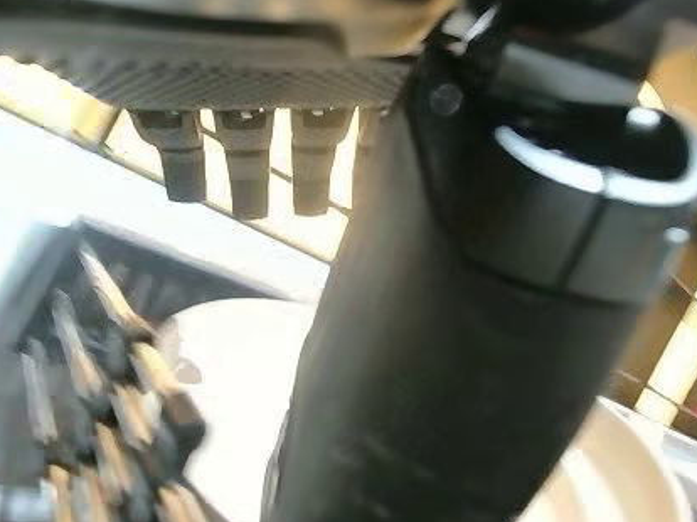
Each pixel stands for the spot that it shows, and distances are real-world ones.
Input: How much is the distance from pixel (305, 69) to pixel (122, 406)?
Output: 0.151 m.
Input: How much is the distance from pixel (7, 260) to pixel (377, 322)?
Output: 0.277 m.
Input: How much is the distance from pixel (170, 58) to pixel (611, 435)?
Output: 0.250 m.
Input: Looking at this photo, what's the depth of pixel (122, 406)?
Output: 0.173 m.
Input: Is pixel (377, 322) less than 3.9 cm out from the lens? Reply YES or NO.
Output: NO.
